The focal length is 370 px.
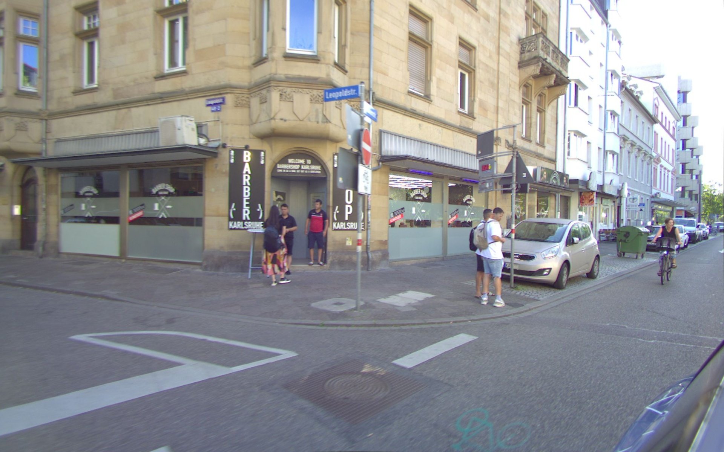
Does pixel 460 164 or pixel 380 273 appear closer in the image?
pixel 380 273

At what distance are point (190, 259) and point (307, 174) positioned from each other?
3.81m

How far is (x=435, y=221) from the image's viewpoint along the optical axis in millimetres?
13061

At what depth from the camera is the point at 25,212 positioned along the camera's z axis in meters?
13.4

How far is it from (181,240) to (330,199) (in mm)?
4190

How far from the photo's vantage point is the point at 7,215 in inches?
523

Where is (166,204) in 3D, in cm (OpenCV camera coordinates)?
(-530, -47, 1039)

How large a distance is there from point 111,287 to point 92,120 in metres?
6.30

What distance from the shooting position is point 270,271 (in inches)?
317

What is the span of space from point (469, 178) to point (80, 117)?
13068 mm

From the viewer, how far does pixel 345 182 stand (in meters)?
5.68

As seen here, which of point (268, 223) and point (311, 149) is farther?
point (311, 149)

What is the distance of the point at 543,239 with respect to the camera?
902 centimetres

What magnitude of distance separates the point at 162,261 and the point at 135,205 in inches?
72.5

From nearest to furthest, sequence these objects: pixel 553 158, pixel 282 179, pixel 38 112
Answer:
1. pixel 282 179
2. pixel 38 112
3. pixel 553 158

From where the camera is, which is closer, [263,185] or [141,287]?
[141,287]

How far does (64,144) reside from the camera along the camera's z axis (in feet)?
39.1

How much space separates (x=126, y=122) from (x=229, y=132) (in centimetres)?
383

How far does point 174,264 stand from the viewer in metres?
10.2

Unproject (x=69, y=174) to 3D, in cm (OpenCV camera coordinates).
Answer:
(-964, -153, 1255)

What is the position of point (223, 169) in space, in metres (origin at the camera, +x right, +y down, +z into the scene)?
(-3.40, -1.28, 9.52)

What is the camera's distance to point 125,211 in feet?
35.9

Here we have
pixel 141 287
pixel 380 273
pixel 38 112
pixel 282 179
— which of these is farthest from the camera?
pixel 38 112
